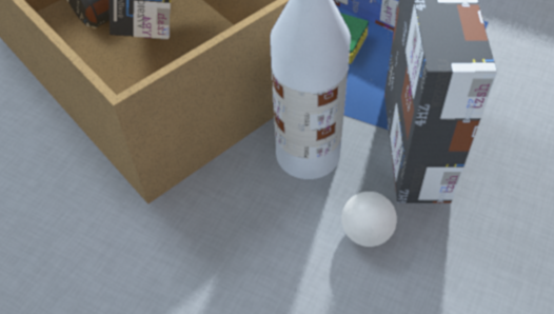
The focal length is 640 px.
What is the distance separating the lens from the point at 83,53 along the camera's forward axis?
860 mm

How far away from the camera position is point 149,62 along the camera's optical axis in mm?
847

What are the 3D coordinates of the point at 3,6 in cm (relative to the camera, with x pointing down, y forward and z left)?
(-17.2, 73.6, 31.3)

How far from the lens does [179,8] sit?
908 millimetres

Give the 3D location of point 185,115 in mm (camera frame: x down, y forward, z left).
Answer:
(-43, 667, 94)

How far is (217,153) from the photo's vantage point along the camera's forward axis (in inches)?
29.67

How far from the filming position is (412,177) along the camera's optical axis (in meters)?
0.671

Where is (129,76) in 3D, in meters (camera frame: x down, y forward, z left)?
(-0.104, 0.833, 0.192)

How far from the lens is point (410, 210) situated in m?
0.709

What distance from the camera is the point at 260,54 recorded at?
0.688 metres

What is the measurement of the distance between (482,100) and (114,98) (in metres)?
0.334

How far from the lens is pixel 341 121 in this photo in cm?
68.7

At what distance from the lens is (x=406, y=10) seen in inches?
25.17
